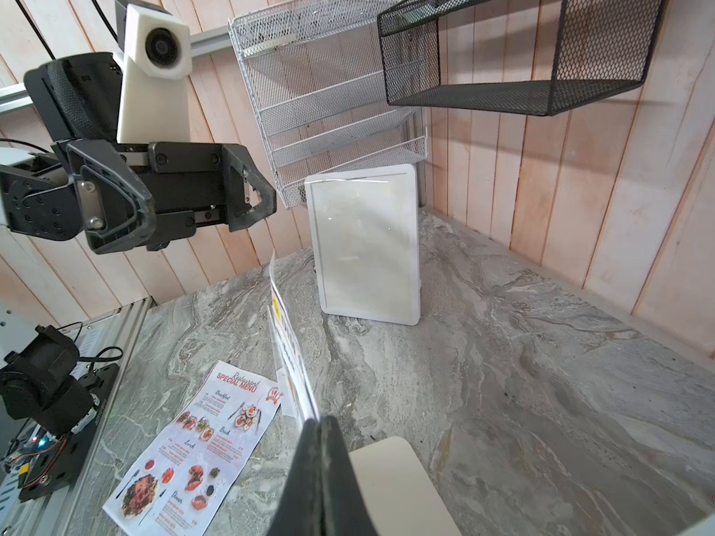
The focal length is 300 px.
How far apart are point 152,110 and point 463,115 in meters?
0.56

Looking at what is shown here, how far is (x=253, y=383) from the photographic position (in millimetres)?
431

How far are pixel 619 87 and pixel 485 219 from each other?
12.68 inches

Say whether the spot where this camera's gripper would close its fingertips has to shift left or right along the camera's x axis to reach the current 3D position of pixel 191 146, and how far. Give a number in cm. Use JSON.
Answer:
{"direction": "left", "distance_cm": 11.0}

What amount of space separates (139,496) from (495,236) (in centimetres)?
67.8

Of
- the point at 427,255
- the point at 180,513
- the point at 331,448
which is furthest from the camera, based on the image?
the point at 427,255

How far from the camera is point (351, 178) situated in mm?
430

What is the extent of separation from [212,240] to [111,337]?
0.918 feet

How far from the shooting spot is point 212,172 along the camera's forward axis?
222mm

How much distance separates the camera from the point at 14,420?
44.1cm

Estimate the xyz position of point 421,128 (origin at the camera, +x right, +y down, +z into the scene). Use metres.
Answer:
(0.136, -0.288, 0.681)

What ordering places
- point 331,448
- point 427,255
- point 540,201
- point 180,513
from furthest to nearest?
point 427,255
point 540,201
point 180,513
point 331,448

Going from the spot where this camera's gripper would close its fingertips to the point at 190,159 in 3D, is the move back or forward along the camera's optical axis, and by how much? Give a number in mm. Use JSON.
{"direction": "forward", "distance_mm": 110}

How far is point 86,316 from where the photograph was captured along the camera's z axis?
2.071 feet

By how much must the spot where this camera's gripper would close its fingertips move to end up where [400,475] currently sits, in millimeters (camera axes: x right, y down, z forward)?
(52, 145, 215)

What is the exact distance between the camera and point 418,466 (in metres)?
0.32

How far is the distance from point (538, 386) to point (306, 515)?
0.38 m

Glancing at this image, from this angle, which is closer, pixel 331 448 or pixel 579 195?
pixel 331 448

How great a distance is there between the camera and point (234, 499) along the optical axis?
31.3 centimetres

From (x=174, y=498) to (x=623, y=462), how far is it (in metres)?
0.45

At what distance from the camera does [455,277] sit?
1.792ft

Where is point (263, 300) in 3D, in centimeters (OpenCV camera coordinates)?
(-19.4, 6.2, 59.3)

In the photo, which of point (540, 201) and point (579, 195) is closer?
point (579, 195)

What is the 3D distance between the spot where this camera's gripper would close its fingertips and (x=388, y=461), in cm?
26.8

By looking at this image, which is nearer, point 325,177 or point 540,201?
point 325,177

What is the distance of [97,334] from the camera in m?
0.59

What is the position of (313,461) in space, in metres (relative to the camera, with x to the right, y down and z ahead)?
(-0.012, 0.046, 0.076)
